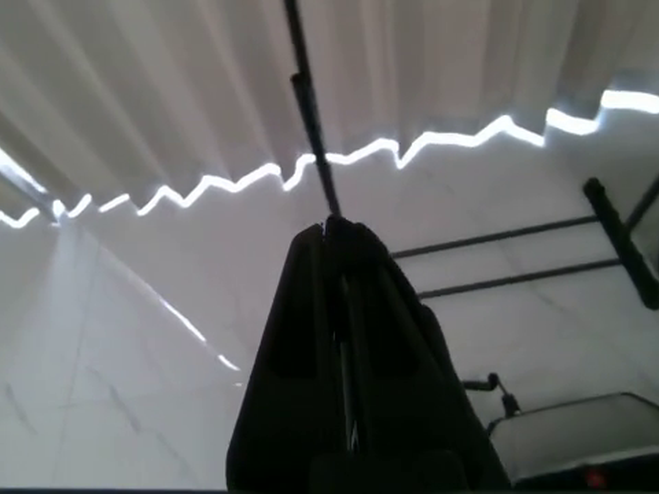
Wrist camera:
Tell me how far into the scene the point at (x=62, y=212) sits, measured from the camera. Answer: I'd estimate 155.4 cm.
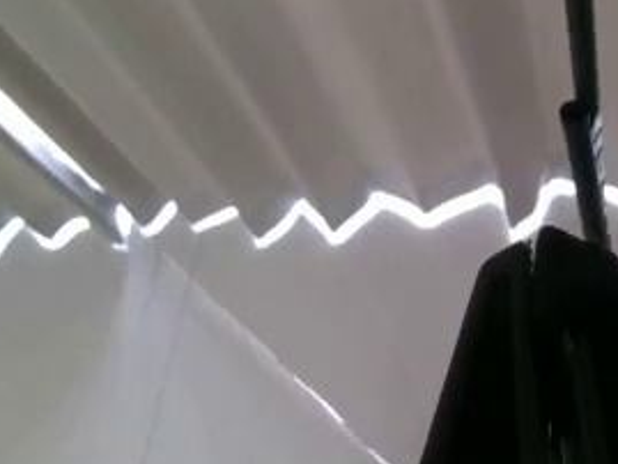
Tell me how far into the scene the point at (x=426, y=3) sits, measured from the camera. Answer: I'd estimate 111.5 cm.
